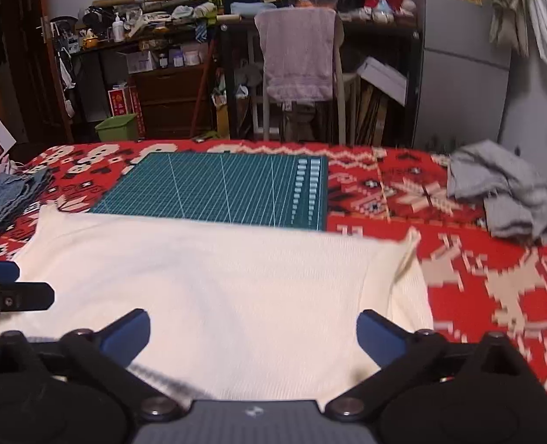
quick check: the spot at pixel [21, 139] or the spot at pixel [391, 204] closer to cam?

The spot at pixel [391, 204]

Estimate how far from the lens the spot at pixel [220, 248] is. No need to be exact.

Approximately 29 cm

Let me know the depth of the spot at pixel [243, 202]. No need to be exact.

Approximately 39 cm

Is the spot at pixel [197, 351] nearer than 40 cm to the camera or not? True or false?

True

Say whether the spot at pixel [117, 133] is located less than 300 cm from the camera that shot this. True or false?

True

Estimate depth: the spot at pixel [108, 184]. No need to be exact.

Approximately 45 cm

